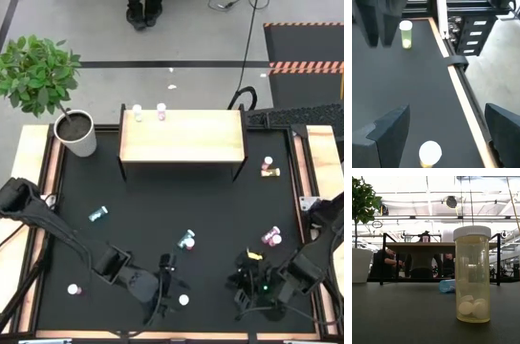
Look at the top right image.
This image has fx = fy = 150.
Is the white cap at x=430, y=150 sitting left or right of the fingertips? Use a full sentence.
Relative to the gripper, the white cap at x=430, y=150 is on the left.
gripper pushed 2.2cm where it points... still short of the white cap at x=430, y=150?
Yes
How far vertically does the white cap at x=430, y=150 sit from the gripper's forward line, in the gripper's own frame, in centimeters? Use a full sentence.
In the tool frame, the up-or-down offset from the tool line to the white cap at x=430, y=150 is 8.8cm down.
